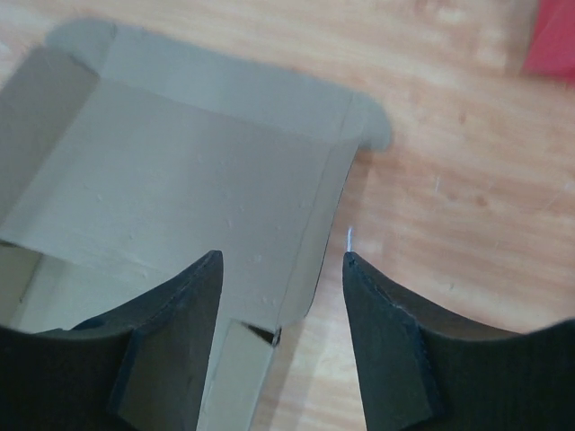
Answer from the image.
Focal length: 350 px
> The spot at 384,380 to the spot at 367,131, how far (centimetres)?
approx 29.2 centimetres
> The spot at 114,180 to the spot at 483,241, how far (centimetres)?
approx 35.4 centimetres
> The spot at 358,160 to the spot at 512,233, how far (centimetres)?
approx 16.6 centimetres
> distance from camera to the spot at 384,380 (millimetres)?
The depth is 90 millimetres.
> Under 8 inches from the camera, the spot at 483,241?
no
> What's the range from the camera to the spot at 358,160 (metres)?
0.346 metres from the camera.
